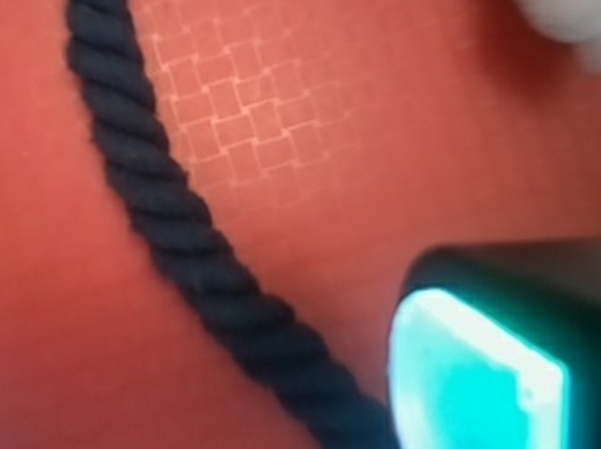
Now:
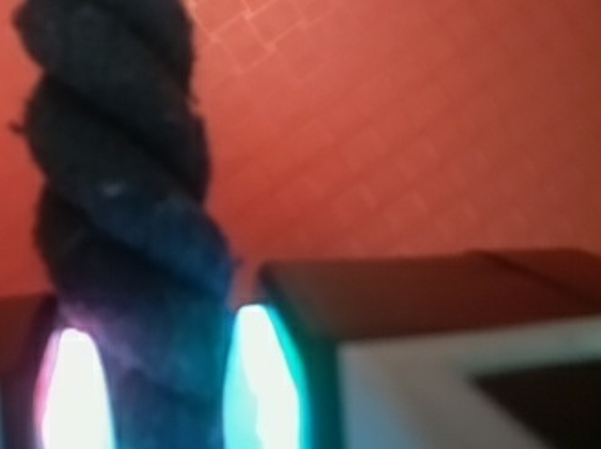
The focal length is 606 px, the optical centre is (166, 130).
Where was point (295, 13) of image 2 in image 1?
[252, 131]
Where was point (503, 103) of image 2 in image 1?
[401, 256]
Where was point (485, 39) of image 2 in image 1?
[399, 200]
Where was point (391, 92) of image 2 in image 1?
[311, 217]
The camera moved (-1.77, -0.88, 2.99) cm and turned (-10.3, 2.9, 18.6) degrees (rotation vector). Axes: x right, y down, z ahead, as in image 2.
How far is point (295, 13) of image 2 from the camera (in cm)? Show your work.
Match in image 1: (252, 131)
Lens distortion: small
Corrected for the turn = (252, 131) rotated by (10.3, -2.9, -18.6) degrees = (201, 0)
Disparity in x = 201 − 295 = -94 px
Pixels from centre = 201 − 166 = 35 px
Depth = (focal length × move right − pixels from centre × move ahead) / disparity = (606 × (-1.77) − 35 × 2.99) / (-94) = (-1072.62 − 104.65) / (-94) = -1177.27 / (-94) = 12.5 cm
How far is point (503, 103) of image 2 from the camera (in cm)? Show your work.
Match in image 1: (401, 256)
Lens distortion: too large to triangulate
Depth ≈ 12.7 cm
